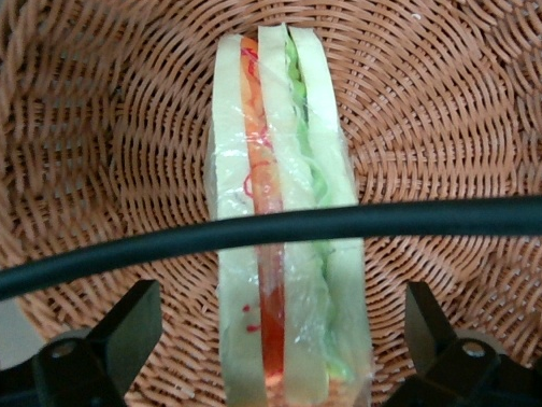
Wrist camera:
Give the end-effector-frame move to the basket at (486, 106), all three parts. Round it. Right 10 cm, up 7 cm, forward 6 cm
